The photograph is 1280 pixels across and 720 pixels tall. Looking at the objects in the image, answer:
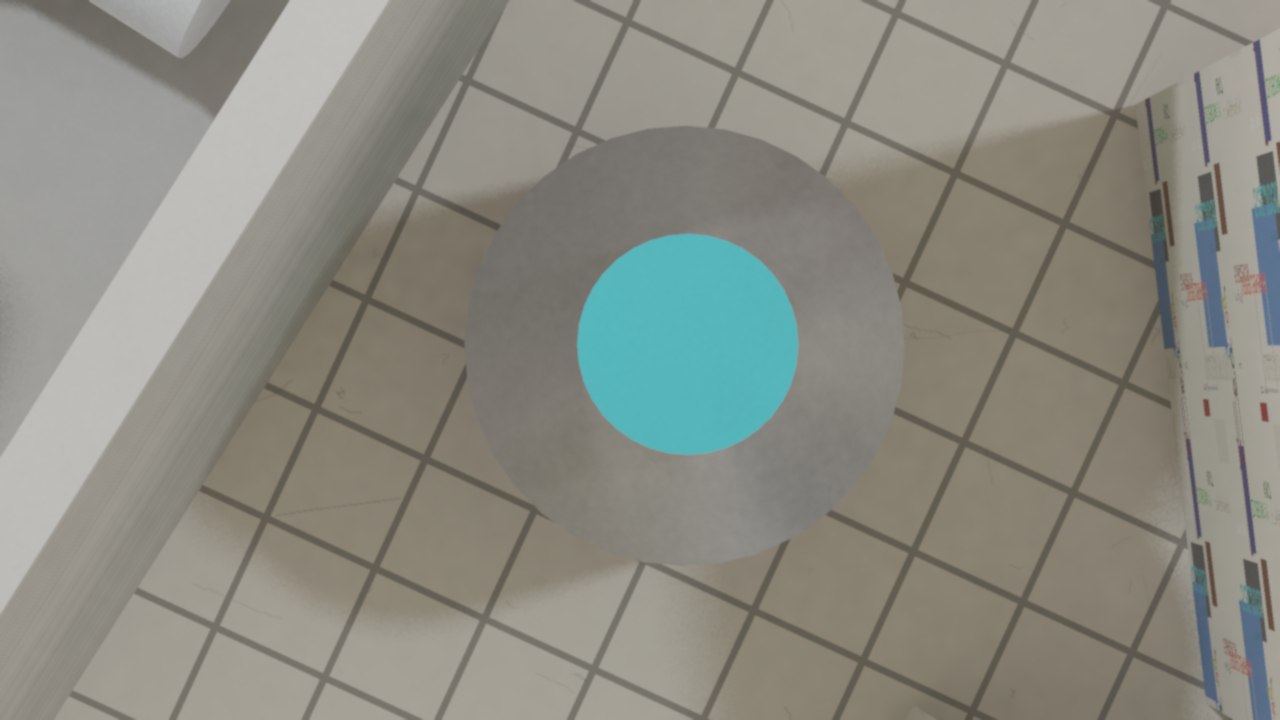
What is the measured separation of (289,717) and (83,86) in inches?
4.37

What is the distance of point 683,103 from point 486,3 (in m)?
0.051

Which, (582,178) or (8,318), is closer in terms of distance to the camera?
(582,178)

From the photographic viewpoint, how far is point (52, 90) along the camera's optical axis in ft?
2.217

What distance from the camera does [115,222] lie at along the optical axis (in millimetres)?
676

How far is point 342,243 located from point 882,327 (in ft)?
0.361

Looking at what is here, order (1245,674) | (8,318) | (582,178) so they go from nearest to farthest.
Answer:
(582,178), (1245,674), (8,318)

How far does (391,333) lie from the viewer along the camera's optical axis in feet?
2.227

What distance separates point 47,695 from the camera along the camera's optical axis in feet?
2.100

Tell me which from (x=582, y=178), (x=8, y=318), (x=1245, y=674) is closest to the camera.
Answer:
(x=582, y=178)

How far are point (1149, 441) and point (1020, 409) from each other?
0.022 metres

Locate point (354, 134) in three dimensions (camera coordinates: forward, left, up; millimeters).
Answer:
(569, 40, 32)

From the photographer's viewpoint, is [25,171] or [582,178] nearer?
[582,178]

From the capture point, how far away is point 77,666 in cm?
66.0

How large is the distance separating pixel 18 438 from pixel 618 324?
87mm

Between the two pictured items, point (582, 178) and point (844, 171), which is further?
point (844, 171)

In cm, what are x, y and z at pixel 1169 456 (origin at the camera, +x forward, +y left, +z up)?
(67.9, -8.9, -1.6)

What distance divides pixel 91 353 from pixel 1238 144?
0.552 feet

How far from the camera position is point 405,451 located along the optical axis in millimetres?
679

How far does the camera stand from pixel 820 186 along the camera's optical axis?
587 mm

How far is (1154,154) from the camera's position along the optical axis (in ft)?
2.170

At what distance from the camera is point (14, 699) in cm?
59.3

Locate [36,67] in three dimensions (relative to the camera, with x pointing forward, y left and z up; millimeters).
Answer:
(676, 101, 49)
